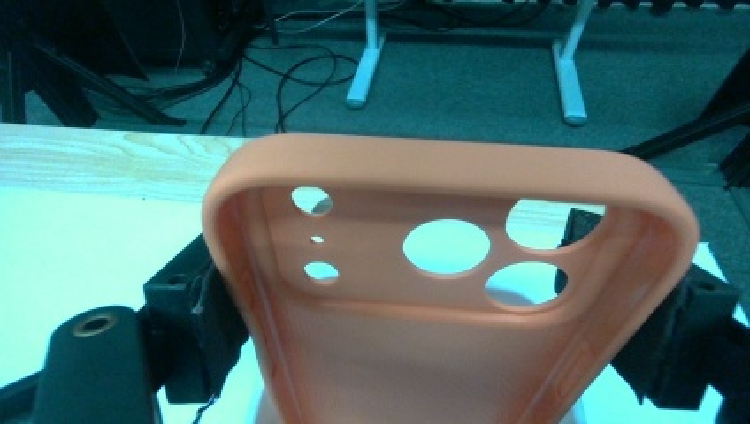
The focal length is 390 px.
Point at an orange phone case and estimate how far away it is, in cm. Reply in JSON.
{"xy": [391, 347], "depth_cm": 8.8}
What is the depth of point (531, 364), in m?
0.087
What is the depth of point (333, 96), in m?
1.421
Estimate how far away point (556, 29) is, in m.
1.634
